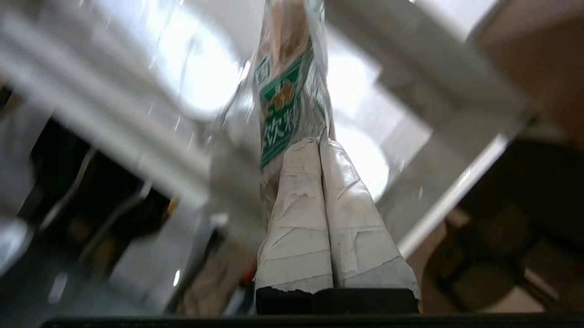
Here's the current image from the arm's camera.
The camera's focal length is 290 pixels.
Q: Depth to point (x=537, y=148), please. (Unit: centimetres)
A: It's about 90.5 cm away.
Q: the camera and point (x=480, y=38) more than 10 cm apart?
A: Yep.
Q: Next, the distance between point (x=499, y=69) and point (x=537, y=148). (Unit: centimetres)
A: Looks like 87.6 cm.
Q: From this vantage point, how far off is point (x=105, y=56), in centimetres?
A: Somewhere near 46.4 cm.
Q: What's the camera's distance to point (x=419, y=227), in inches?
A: Maybe 14.2 in.
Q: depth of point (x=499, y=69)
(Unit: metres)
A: 0.254 m from the camera.
